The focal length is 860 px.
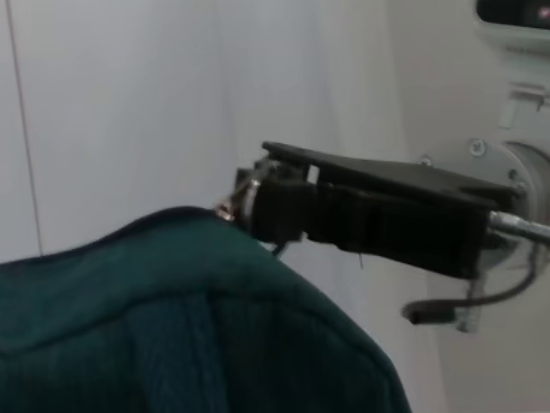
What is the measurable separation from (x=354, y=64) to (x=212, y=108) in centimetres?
51.9

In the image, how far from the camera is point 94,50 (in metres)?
0.77

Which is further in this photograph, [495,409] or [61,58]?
[495,409]

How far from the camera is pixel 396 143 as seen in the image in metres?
1.59

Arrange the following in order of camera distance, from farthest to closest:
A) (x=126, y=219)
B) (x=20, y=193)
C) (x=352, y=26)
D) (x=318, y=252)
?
(x=352, y=26)
(x=318, y=252)
(x=126, y=219)
(x=20, y=193)

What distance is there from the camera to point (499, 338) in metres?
1.62

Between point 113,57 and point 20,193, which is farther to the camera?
point 113,57

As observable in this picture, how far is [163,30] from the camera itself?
34.82 inches

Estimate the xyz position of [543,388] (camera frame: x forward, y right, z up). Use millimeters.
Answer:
(1598, 478, -324)

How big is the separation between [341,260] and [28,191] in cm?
66.8

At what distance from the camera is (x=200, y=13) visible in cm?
96.2

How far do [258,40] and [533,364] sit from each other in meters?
0.86

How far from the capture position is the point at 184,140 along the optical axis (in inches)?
35.34

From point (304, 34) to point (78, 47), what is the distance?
1.799ft

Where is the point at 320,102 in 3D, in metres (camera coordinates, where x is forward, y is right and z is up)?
(1.268, 0.067, 0.153)

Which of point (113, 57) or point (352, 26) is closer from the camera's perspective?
point (113, 57)

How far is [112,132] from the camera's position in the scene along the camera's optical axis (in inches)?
30.83

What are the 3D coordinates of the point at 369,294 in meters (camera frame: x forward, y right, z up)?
(1.356, 0.147, -0.137)

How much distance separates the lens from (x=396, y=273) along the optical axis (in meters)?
1.49

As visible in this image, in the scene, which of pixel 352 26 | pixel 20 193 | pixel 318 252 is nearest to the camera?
pixel 20 193

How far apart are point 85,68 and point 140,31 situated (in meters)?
0.11

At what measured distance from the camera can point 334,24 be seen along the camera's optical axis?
1.36m

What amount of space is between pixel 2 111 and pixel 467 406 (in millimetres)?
1232
